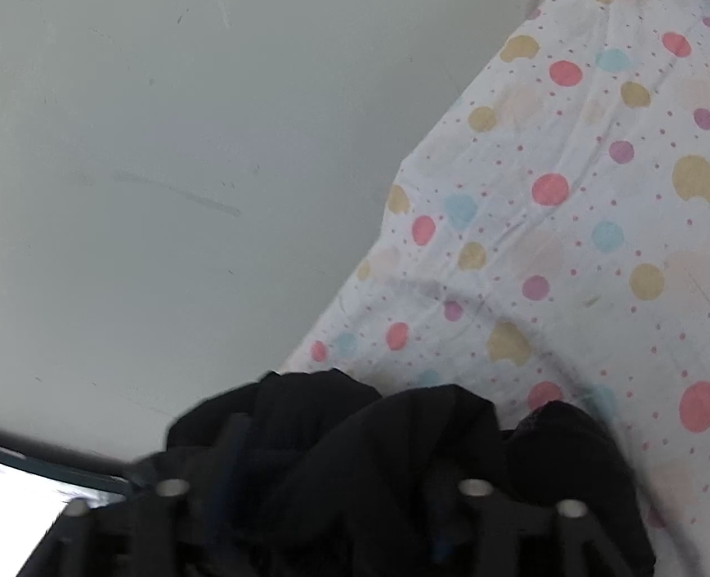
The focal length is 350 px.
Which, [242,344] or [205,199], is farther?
[242,344]

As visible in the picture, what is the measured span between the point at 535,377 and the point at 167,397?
606mm

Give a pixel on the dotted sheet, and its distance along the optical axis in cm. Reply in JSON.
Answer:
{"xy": [609, 233], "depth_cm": 14.2}

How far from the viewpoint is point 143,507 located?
5.8cm

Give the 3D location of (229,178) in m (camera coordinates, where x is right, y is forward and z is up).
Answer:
(-0.132, 0.342, 0.121)

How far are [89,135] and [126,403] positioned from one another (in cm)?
51.1

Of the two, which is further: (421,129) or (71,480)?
(71,480)

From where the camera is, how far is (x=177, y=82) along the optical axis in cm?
26.0

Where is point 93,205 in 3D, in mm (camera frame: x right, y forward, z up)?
(-302, 313, 108)

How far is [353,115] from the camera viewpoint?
31.9 centimetres

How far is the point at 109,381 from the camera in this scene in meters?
0.496

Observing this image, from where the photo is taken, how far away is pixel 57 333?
0.404 m

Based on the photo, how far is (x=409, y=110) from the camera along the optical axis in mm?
317

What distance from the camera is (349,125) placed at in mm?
324

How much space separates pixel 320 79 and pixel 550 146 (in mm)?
221

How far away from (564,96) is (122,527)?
294mm

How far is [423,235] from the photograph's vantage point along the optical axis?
0.243 metres

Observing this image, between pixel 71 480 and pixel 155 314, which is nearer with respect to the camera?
pixel 155 314
